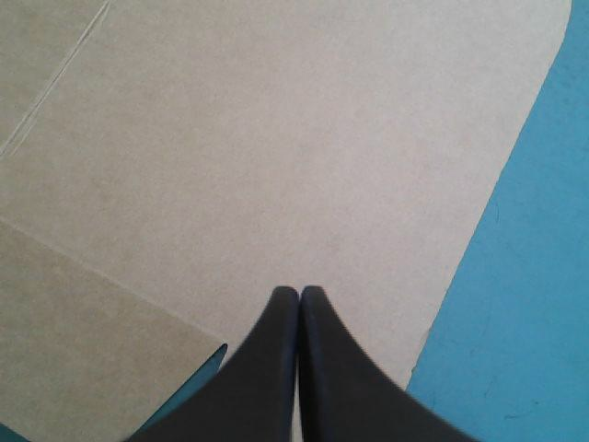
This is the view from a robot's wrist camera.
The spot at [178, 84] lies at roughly 0.296 m from the camera.
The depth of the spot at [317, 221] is 0.278 m.
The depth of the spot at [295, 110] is 0.293 m.
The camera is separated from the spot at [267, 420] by 0.064 m.
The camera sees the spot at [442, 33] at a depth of 0.305 m.
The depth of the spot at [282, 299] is 0.108 m.
